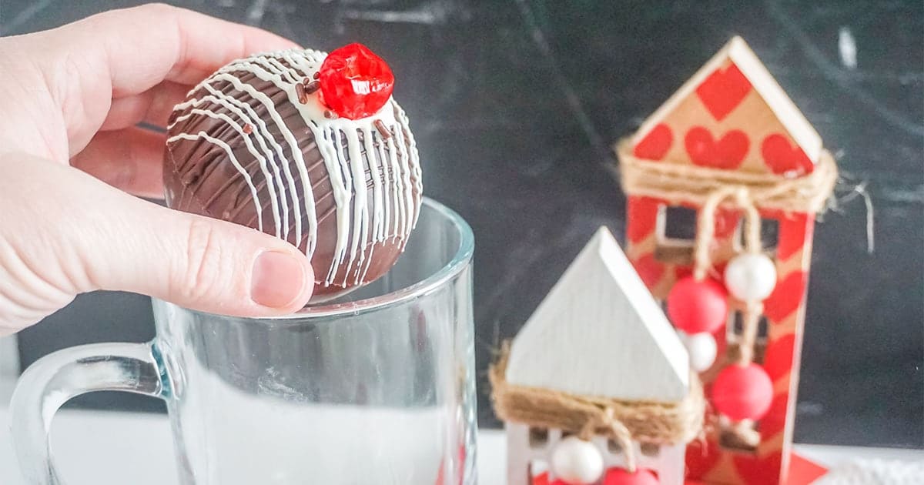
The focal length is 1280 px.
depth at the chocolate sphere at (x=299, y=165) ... 14.1 inches
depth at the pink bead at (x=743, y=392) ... 17.7 inches
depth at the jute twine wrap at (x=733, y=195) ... 17.0 inches
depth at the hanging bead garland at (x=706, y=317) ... 17.4 inches
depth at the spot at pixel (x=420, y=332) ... 15.1 inches
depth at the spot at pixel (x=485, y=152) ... 19.0 inches
